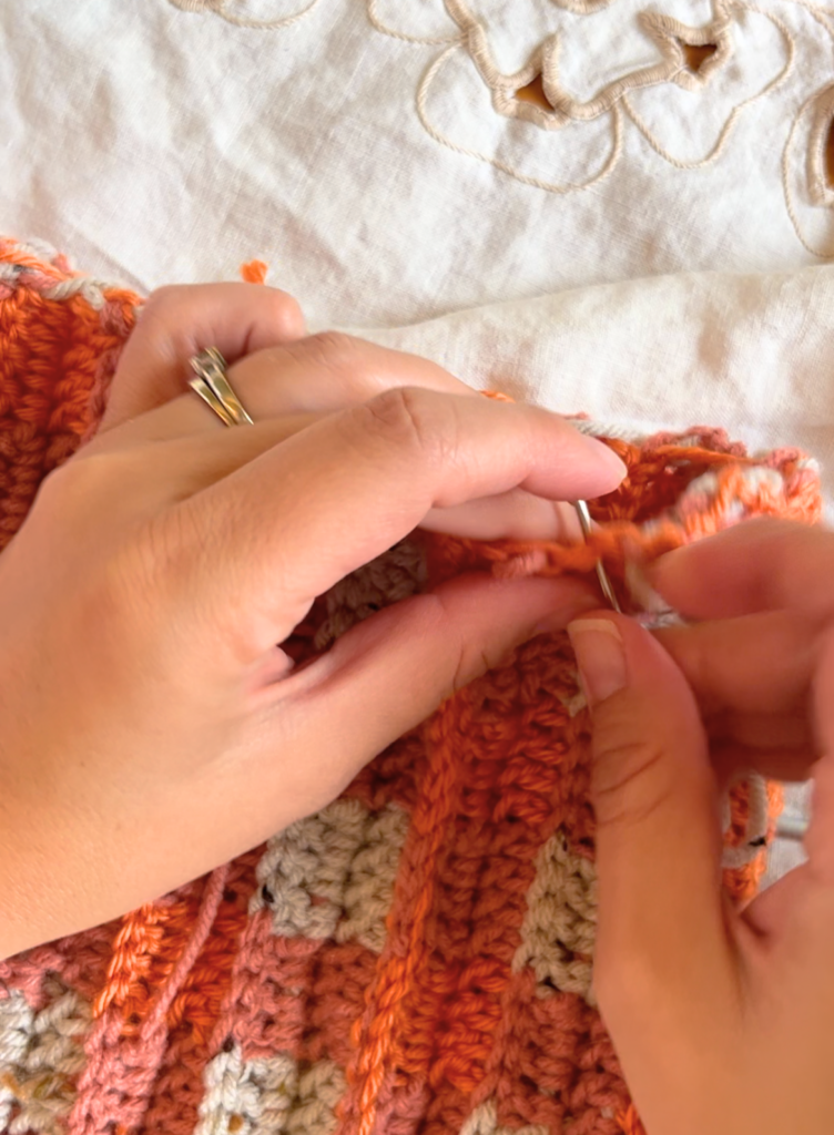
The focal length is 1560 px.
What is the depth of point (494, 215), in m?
0.392
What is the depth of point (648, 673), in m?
0.293
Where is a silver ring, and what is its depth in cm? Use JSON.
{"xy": [217, 387], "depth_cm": 30.7}
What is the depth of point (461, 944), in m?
0.320
